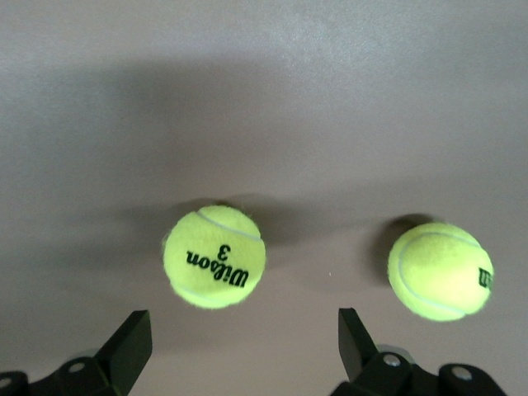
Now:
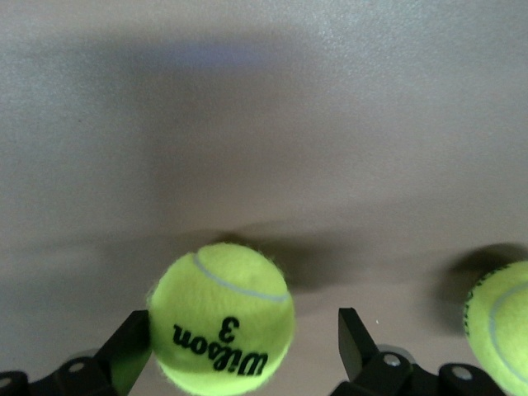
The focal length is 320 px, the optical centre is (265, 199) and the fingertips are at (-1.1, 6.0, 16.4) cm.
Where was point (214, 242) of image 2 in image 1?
[210, 205]
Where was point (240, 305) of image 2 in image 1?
[231, 238]
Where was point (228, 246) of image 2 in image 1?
[221, 206]
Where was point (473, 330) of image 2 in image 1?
[390, 270]
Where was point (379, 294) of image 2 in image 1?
[328, 250]
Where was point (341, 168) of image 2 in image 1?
[301, 156]
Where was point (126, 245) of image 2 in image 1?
[145, 212]
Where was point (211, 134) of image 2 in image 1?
[211, 130]
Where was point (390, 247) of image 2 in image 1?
[336, 215]
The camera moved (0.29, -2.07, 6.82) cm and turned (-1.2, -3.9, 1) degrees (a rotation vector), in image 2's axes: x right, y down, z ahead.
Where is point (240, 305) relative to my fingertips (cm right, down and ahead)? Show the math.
Same point in image 1: (231, 238)
Lens distortion: small
Without the rotation = (231, 238) rotated by (1.2, 3.9, -1) degrees = (254, 231)
Parallax in y = 231 - 305 = -74 px
Pixels from centre = 231 - 199 = 32 px
Depth = (focal length * move down - pixels from centre * move ahead) / parallax = (320 * (-2.07) - 32 * 6.82) / (-74) = (-662.4 - 218.24) / (-74) = -880.64 / (-74) = 11.9 cm
Right of the camera = (x - centre x) * depth / focal length = (240 - 265) * 11.9 / 320 = -0.9 cm
Down from the camera = (y - centre y) * depth / focal length = (305 - 199) * 11.9 / 320 = 3.9 cm
Offset = (right, down, depth) - fingertips = (-0.9, 3.9, 11.9) - (-1.1, 6.0, 16.4) = (0.2, -2.1, -4.5) cm
Would closing now pinch that exact spot? no
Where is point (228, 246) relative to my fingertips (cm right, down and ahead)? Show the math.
Same point in image 1: (221, 206)
Lens distortion: small
Without the rotation = (221, 206) rotated by (1.2, 3.9, -1) degrees = (243, 200)
Parallax in y = 200 - 246 = -46 px
Pixels from centre = 200 - 199 = 1 px
Depth = (focal length * move down - pixels from centre * move ahead) / parallax = (320 * (-2.07) - 1 * 6.82) / (-46) = (-662.4 - 6.82) / (-46) = -669.22 / (-46) = 14.5 cm
Right of the camera = (x - centre x) * depth / focal length = (228 - 265) * 14.5 / 320 = -1.7 cm
Down from the camera = (y - centre y) * depth / focal length = (246 - 199) * 14.5 / 320 = 2.1 cm
Offset = (right, down, depth) - fingertips = (-1.7, 2.1, 14.5) - (-1.1, 6.0, 16.4) = (-0.6, -3.9, -1.9) cm
Would closing now pinch that exact spot? no
